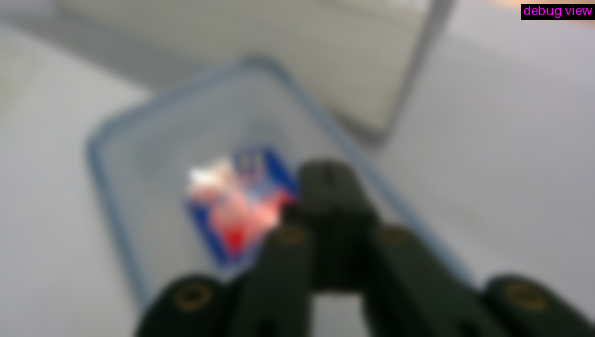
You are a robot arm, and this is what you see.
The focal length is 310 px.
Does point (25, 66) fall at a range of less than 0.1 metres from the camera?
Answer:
nope
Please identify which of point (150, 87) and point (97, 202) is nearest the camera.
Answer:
point (97, 202)
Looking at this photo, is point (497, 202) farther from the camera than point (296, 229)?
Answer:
yep
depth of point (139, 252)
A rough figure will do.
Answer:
0.21 metres
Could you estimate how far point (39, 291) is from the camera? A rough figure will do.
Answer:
0.20 metres
